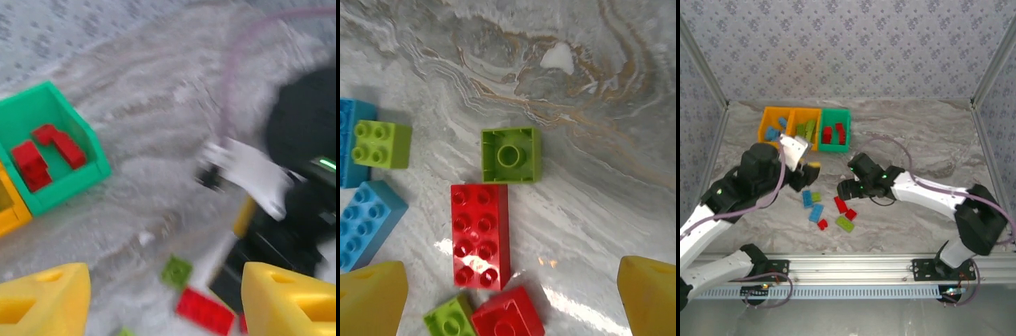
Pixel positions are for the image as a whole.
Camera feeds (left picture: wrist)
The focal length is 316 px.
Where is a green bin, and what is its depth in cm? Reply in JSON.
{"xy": [69, 187], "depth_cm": 42.8}
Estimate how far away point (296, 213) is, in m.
0.234
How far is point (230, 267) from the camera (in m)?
0.240
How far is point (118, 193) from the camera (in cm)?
46.7
